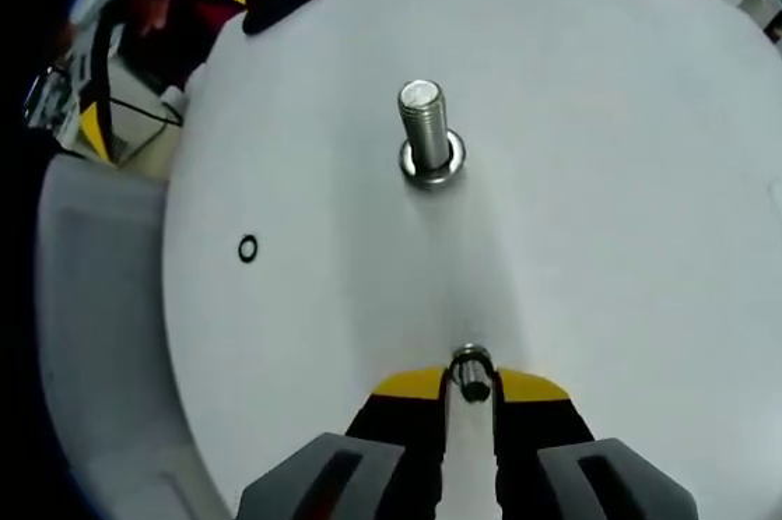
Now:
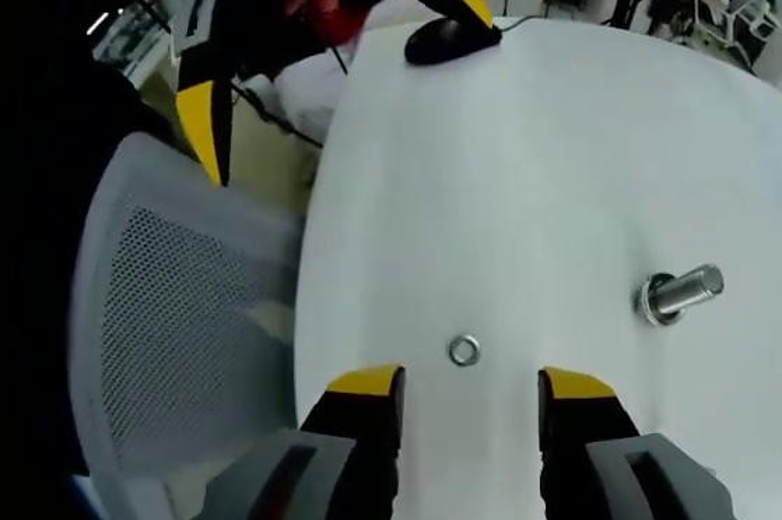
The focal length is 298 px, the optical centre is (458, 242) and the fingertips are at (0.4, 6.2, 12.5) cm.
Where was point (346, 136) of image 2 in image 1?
[205, 115]
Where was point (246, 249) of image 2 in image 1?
[128, 216]
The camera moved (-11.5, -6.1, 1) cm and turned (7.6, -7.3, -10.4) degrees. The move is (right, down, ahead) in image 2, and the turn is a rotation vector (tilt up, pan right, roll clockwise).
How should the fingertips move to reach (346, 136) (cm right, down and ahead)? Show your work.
In image 1: (205, 115)
Lens distortion: too large to triangulate
Estimated depth ≈ 23.7 cm
Right of the camera ≈ -9.9 cm
Down from the camera ≈ -9.4 cm
From the fingertips = (right, down, depth) - fingertips = (-9.9, -9.4, 23.7) - (0.4, 6.2, 12.5) = (-10.3, -15.6, 11.2) cm
Between the fingers? no
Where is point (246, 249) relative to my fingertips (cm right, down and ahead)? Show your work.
In image 1: (128, 216)
Lens distortion: too large to triangulate
Estimated depth ≈ 17.4 cm
Right of the camera ≈ -15.2 cm
Down from the camera ≈ 0.5 cm
From the fingertips = (right, down, depth) - fingertips = (-15.2, 0.5, 17.4) - (0.4, 6.2, 12.5) = (-15.6, -5.7, 4.9) cm
Between the fingers? no
